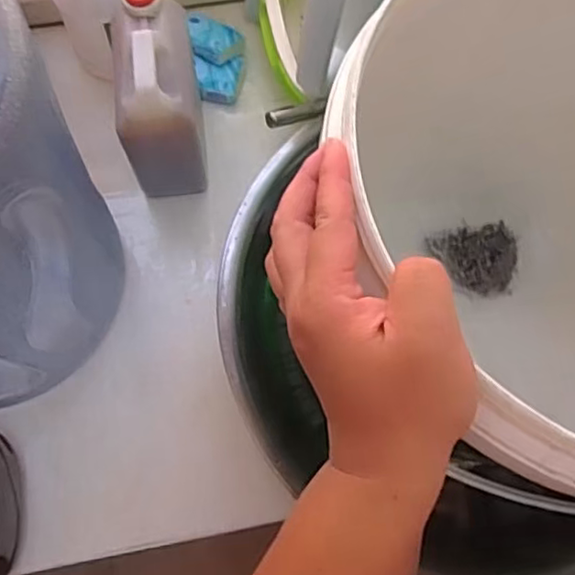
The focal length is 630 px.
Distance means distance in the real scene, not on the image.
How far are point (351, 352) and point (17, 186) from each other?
216 millimetres

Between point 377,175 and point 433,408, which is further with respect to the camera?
point 377,175

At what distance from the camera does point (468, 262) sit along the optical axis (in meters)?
0.615

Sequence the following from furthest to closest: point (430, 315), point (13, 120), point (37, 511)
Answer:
point (37, 511), point (13, 120), point (430, 315)

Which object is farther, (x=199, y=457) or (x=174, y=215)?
(x=174, y=215)

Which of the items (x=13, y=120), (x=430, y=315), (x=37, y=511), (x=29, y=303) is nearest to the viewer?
(x=430, y=315)

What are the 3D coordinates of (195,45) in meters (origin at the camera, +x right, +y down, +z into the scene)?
(-0.103, -0.273, 0.688)

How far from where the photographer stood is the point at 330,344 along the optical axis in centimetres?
25.0

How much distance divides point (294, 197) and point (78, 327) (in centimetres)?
31.5

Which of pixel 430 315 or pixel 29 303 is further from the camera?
pixel 29 303

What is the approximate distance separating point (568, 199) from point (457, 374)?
0.417 meters

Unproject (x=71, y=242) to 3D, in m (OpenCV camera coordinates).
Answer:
(-0.161, -0.034, 0.463)

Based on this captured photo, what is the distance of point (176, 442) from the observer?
1.988 ft

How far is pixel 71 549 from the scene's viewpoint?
0.563 meters

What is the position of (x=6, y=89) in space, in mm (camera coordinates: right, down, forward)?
(-143, -101, 310)

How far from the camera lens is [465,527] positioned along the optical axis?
25.57 inches

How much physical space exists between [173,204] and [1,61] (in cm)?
37.2

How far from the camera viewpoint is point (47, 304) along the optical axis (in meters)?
0.463

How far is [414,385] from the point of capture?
24.3cm

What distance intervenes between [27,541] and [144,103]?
395 millimetres

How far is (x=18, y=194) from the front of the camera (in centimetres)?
34.7

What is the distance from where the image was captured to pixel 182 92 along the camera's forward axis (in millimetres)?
533

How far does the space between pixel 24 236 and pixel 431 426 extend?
0.262 m
